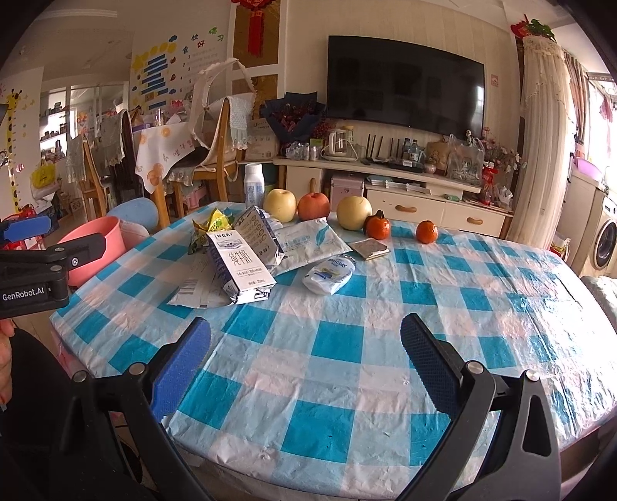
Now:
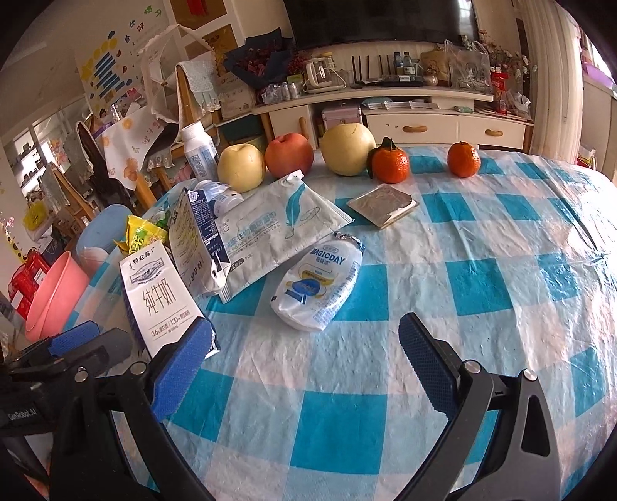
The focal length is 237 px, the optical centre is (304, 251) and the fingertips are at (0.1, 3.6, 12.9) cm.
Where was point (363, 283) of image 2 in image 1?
[353, 281]
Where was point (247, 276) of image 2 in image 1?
[288, 265]
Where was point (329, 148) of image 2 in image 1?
[342, 210]
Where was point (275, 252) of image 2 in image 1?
[307, 256]
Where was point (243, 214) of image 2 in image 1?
[289, 232]
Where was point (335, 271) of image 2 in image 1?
[340, 270]
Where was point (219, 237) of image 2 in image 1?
[277, 240]
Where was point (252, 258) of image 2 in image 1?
[293, 257]
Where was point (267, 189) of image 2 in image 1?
[307, 222]
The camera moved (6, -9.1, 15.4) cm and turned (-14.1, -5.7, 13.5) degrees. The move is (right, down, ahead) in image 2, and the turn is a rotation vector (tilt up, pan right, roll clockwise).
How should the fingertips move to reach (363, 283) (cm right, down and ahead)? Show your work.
Match in image 1: (353, 281)
Lens distortion: small
With the camera's turn undone = (353, 281) rotated by (14.1, 5.7, -13.5) degrees = (377, 207)
Disparity in y = 207 - 283 = -76 px
Pixels from centre = 207 - 251 = -44 px
Depth = (focal length · move down - pixels from centre · move ahead) / disparity = (237 · (-9.1) - (-44) · 15.4) / (-76) = (-2156.7 - (-677.6)) / (-76) = -1479.1 / (-76) = 19.5 cm
Right of the camera = (x - centre x) · depth / focal length = (363 - 304) · 19.5 / 237 = 4.9 cm
Down from the camera = (y - centre y) · depth / focal length = (283 - 251) · 19.5 / 237 = 2.6 cm
Offset = (right, down, depth) - fingertips = (4.9, 2.6, 19.5) - (0.1, 3.6, 12.9) = (4.8, -1.0, 6.6) cm
Between the fingers? no
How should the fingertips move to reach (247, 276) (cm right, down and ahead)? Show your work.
Match in image 1: (288, 265)
Lens distortion: small
With the camera's turn undone = (288, 265) rotated by (14.1, 5.7, -13.5) degrees = (308, 207)
Disparity in y = 207 - 276 = -69 px
Pixels from centre = 207 - 251 = -44 px
Depth = (focal length · move down - pixels from centre · move ahead) / disparity = (237 · (-9.1) - (-44) · 15.4) / (-69) = (-2156.7 - (-677.6)) / (-69) = -1479.1 / (-69) = 21.4 cm
Right of the camera ≈ -5.3 cm
Down from the camera ≈ 2.3 cm
Offset = (right, down, depth) - fingertips = (-5.3, 2.3, 21.4) - (0.1, 3.6, 12.9) = (-5.4, -1.3, 8.5) cm
Between the fingers? no
